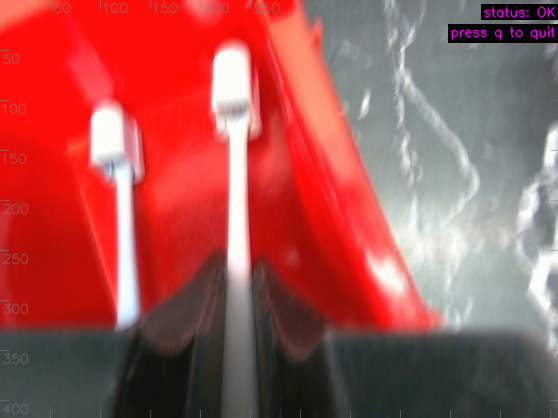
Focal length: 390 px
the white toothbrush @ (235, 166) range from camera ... 14.0 cm
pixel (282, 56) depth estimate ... 9.2 cm
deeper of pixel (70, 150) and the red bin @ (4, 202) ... pixel (70, 150)
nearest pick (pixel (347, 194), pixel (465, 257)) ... pixel (347, 194)
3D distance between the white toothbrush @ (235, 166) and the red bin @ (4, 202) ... 8.0 cm
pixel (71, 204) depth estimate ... 16.1 cm
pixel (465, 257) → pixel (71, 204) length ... 16.4 cm
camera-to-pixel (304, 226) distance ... 16.5 cm
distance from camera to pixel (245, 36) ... 14.6 cm
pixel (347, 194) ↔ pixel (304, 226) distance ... 7.7 cm
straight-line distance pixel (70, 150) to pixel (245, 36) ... 9.5 cm
